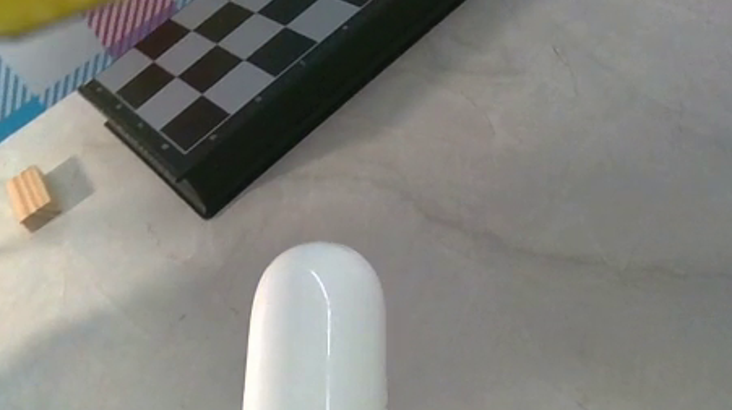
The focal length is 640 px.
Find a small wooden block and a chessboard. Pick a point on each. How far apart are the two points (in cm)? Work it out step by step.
Small wooden block: pixel (33, 196), depth ≈ 49.9 cm
Chessboard: pixel (320, 13), depth ≈ 45.5 cm
Difference across the image ≈ 25.7 cm
Depth difference = 49.9 - 45.5 = 4.4 cm
Straight-line distance = √(difference across the image² + depth difference²) = √(25.7² + 4.4²) = 26.1 cm
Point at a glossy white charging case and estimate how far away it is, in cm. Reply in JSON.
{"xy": [314, 384], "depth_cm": 8.7}
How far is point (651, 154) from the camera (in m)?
0.340
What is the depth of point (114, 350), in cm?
39.6
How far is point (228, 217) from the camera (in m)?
0.428
